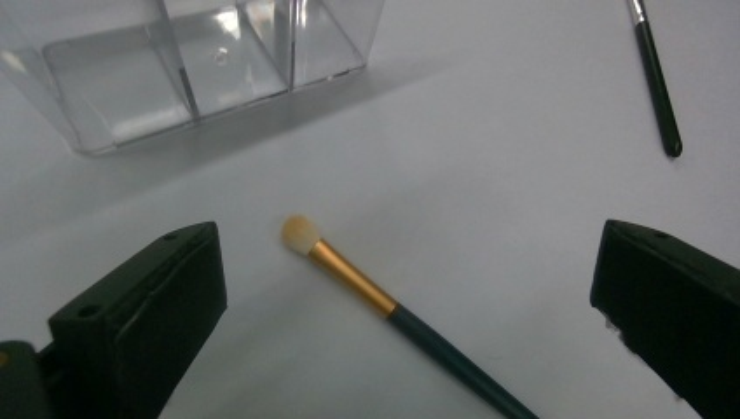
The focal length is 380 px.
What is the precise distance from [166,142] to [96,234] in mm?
42

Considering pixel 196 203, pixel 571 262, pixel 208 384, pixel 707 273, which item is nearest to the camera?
pixel 707 273

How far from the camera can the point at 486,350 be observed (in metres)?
0.14

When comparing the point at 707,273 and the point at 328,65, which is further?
the point at 328,65

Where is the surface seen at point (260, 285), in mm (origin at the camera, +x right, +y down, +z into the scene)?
(-38, 27, 132)

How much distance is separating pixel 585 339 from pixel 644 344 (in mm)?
82

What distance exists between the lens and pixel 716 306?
2.47 inches

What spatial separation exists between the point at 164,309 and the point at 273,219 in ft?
0.27

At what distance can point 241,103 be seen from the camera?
0.16 metres

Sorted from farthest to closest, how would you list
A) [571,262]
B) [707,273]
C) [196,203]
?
[571,262], [196,203], [707,273]

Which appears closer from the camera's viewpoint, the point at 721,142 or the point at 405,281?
the point at 405,281

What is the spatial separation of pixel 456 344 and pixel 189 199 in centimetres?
11.2

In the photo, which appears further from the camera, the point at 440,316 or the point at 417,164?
the point at 417,164

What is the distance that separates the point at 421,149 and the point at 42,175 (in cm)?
14.4

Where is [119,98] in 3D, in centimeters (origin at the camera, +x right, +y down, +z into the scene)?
(-9.6, -4.3, 14.4)

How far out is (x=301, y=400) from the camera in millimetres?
121

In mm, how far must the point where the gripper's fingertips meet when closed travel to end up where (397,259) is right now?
36

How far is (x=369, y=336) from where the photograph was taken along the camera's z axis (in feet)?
0.44

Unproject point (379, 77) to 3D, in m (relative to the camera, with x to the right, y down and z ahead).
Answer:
(0.004, -0.064, 0.184)

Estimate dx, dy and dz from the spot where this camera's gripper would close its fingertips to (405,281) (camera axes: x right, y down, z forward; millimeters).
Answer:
(4, 20, 31)

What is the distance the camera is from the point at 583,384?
142mm

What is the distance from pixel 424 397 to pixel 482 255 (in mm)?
59

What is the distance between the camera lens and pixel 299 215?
14.5 cm

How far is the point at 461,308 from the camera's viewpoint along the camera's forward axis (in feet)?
0.47

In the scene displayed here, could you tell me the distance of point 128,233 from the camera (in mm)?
130

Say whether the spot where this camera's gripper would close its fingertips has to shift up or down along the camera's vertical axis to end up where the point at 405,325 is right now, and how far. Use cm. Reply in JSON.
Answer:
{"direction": "down", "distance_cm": 3.3}

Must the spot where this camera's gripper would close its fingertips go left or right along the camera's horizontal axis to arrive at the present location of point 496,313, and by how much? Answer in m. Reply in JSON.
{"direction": "right", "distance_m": 0.039}
